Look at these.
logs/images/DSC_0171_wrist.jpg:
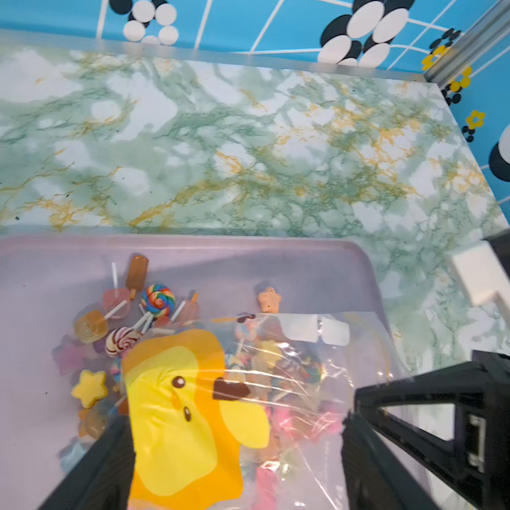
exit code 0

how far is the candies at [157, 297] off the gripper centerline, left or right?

Left by 64 millimeters

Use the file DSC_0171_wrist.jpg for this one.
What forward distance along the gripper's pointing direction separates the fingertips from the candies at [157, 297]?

Approx. 173 millimeters

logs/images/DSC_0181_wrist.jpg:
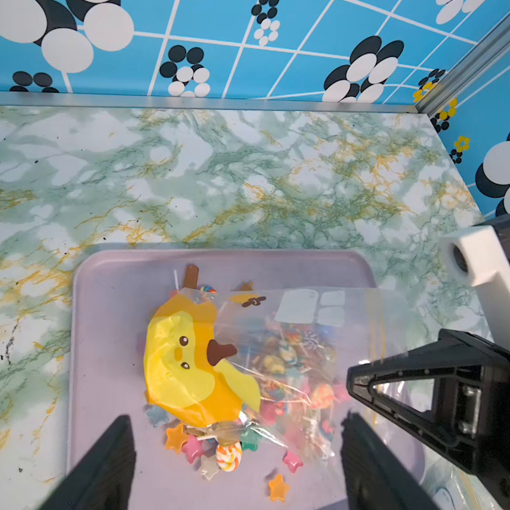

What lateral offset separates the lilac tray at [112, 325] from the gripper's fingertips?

Left by 121 millimeters

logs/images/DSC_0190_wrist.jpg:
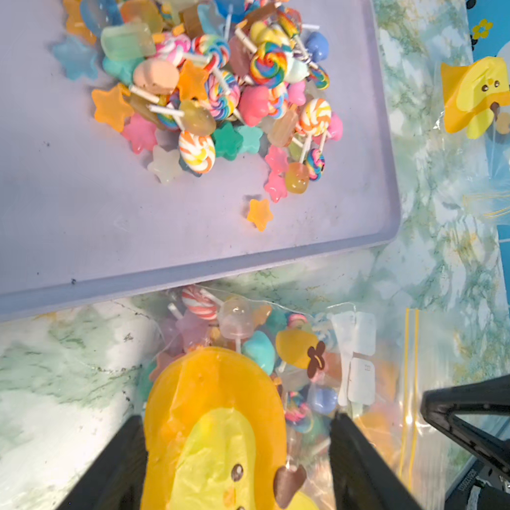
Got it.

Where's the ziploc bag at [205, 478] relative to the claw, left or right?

Left

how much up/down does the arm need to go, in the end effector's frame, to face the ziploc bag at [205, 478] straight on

Down by 89 millimeters

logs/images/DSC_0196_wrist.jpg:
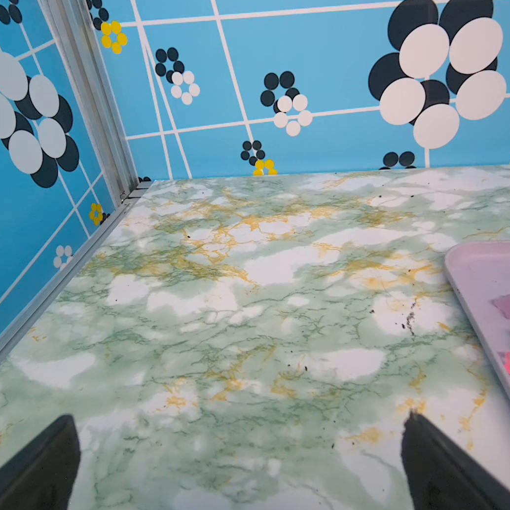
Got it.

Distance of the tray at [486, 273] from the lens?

Approx. 275 millimeters

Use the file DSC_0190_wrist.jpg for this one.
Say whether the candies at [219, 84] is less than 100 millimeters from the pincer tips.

No

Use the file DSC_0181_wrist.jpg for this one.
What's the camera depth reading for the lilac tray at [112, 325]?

Approx. 334 millimeters

